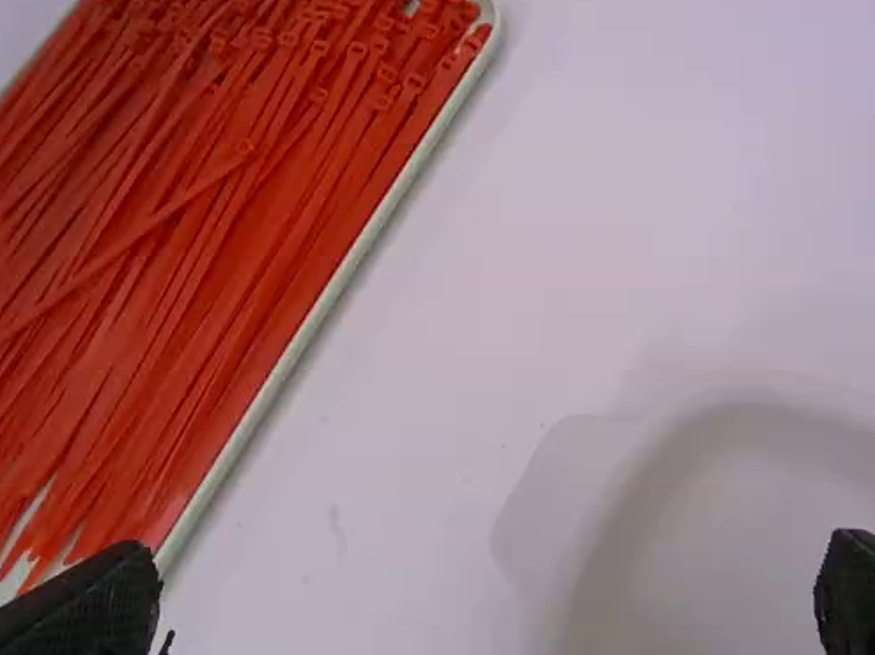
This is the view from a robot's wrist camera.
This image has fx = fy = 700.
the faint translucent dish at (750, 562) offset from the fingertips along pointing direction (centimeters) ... 10.5
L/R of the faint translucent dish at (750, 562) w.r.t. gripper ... right
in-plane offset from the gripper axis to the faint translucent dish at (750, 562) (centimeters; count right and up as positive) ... (8.8, -10.3)
